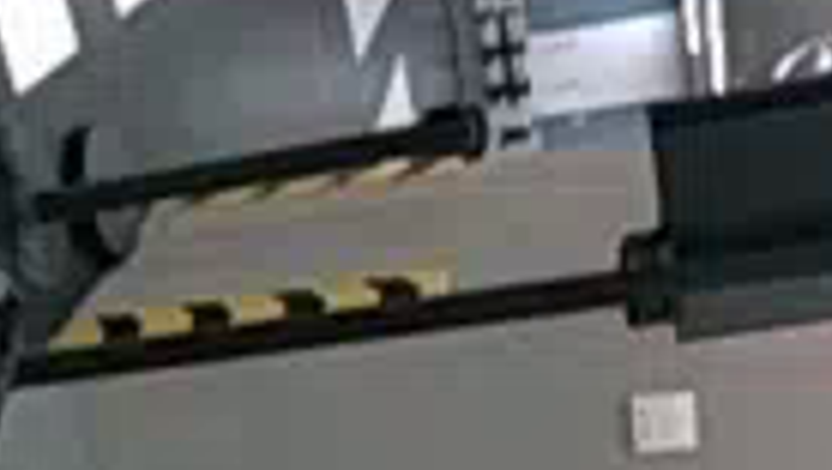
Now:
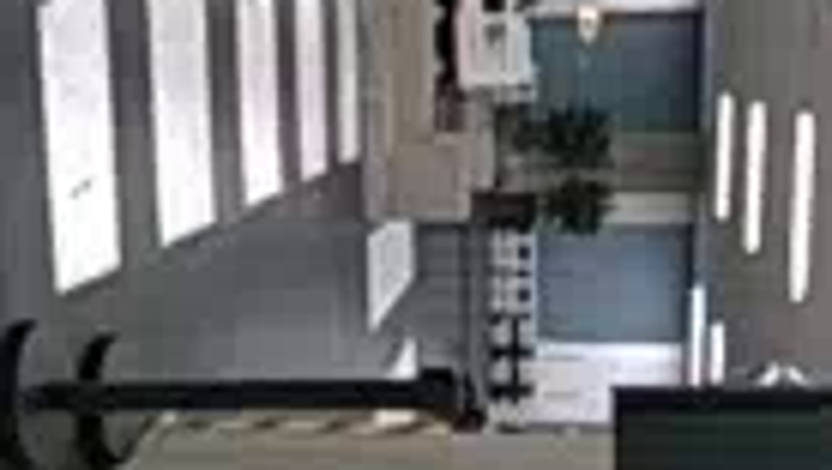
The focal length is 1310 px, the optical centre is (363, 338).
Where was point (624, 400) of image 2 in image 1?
[659, 116]
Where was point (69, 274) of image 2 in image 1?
[25, 68]
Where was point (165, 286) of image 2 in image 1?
[133, 59]
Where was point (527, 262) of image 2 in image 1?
out of view
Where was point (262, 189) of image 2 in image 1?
out of view
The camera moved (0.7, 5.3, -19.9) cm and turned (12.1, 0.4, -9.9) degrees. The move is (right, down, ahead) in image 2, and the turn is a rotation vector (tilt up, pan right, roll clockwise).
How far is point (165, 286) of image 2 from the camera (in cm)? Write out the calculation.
In image 1: (133, 59)
Lens distortion: small
Corrected for the turn = (133, 59) rotated by (-12.1, -0.4, 9.9) degrees = (156, 303)
Parallax in y = 303 - 286 = 17 px
Pixels from centre = 303 - 338 = -35 px
Depth = (focal length * move down - pixels from centre * move ahead) / parallax = (1310 * 5.3 - (-35) * (-19.9)) / 17 = (6943 - 696.5) / 17 = 6246.5 / 17 = 367.4 cm
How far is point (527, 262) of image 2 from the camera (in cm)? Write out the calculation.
In image 1: out of view, so can't triangulate
Estimated depth ~ 1130.8 cm
